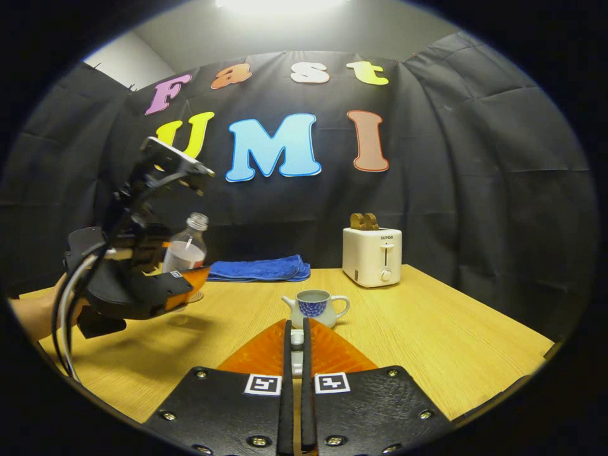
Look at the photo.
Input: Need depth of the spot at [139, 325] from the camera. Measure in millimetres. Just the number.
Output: 244
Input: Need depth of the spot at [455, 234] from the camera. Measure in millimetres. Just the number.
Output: 604
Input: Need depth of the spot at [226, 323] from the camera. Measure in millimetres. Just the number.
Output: 319
